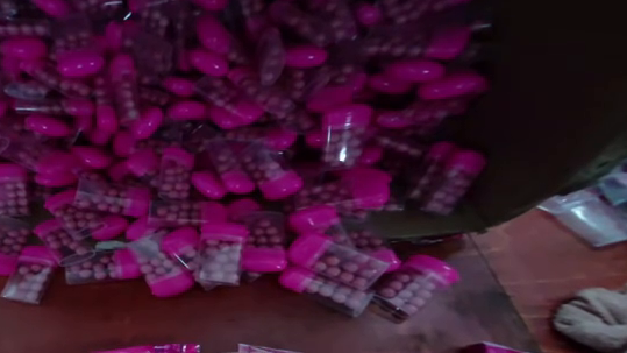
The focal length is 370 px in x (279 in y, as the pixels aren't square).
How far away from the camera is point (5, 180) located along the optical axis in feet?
0.950

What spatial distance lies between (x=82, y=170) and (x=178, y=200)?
10.5 centimetres

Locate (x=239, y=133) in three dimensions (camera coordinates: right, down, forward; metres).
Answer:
(-0.070, -0.059, 0.392)

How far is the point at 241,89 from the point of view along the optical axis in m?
0.368

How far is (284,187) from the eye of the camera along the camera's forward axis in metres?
0.353

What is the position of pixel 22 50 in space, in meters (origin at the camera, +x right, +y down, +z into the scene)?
(-0.232, -0.149, 0.281)

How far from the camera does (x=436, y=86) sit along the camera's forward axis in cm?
39.2

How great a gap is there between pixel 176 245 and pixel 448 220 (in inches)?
9.40

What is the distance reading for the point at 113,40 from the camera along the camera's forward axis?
32.8cm

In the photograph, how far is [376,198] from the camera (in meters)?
0.340

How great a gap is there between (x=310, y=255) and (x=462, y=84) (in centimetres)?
21.5

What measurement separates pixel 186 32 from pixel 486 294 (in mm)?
395

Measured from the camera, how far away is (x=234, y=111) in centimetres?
36.4

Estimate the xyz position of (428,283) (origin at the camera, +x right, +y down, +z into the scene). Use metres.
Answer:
(0.089, 0.116, 0.341)

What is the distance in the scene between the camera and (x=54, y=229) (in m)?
0.278

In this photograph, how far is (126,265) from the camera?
27.4cm

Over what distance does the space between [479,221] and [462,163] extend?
0.068m

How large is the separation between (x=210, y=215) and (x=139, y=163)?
95mm
